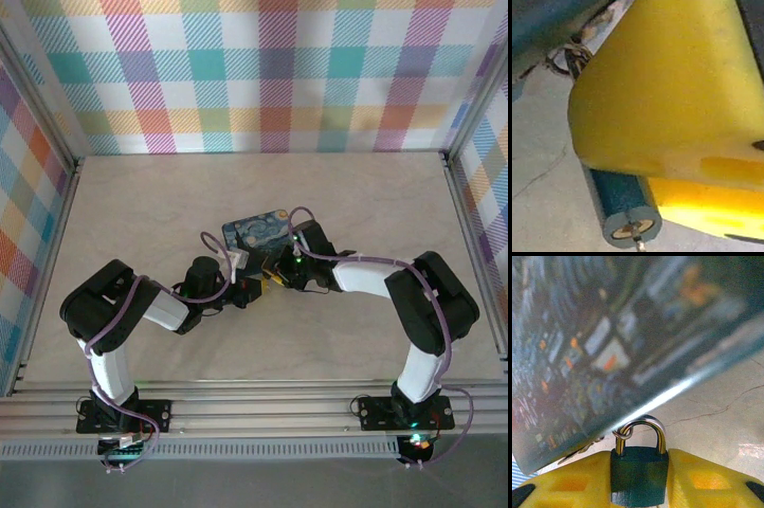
the spot at (x=652, y=80) camera depth (mm):
72
the spot at (x=628, y=84) z distance from camera (mm):
76
the spot at (x=596, y=163) z distance from camera (mm):
81
